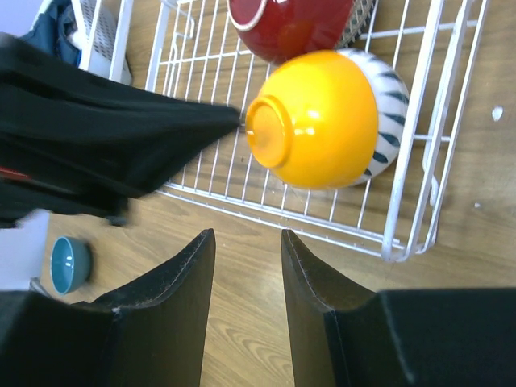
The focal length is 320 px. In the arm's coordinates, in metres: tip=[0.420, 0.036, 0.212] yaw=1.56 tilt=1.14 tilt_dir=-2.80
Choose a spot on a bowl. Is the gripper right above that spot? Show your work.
Bowl: at (284, 30)
Going straight down, the gripper lands at: (370, 238)
Offset right in the image ≈ -0.026 m
Offset up in the image ≈ 0.165 m
Image right, in the arm's axes = (cos(yaw), sin(yaw)) = (cos(1.56), sin(1.56)) = (0.011, 1.000)
Image up, in the arm's axes = (-sin(yaw), cos(yaw)) = (-1.000, 0.011)
Move = offset right × image right + offset up × image up = -0.026 × (0.011, 1.000) + 0.165 × (-1.000, 0.011) = (-0.165, -0.024) m
Goal = tip + move = (0.420, 0.036) + (-0.165, -0.024) = (0.255, 0.012) m
Distance to move = √((-0.165)² + (-0.024)²) = 0.167 m
Lined up (within 0.02 m)? 0.167 ≥ 0.02, so no
